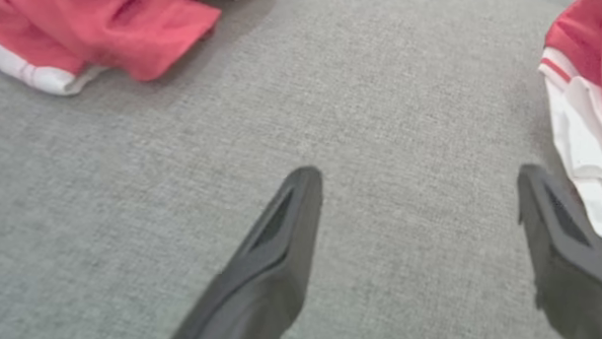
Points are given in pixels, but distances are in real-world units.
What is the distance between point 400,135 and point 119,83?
11.2cm

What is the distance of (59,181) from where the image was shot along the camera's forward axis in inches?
6.96

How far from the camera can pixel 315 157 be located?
19.2 centimetres

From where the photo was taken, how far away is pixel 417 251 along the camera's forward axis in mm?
168

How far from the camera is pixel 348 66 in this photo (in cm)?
23.5

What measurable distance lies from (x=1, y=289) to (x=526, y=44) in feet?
0.908

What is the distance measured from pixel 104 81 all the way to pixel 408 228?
5.09 inches

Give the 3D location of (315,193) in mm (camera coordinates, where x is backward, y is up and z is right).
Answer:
(-103, -5, 3)

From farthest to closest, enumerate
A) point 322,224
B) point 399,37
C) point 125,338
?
point 399,37 → point 322,224 → point 125,338

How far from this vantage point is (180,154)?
18.8 cm

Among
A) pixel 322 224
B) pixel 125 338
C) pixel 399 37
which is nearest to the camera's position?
pixel 125 338

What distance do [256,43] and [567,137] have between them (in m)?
0.147

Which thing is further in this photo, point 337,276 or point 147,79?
point 147,79

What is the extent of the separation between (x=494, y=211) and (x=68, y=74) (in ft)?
0.539

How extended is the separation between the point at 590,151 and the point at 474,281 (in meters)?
0.076

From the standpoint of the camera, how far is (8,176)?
0.177 meters

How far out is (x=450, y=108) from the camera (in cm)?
22.3

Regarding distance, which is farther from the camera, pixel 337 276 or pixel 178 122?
pixel 178 122

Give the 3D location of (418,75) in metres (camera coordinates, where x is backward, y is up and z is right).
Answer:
(-0.238, 0.046, 0.057)

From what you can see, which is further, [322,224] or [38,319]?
[322,224]

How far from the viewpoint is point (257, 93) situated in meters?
0.214

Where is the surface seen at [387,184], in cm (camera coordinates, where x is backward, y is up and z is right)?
(-18.6, -0.6, 3.3)

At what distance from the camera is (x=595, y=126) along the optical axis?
19.1cm
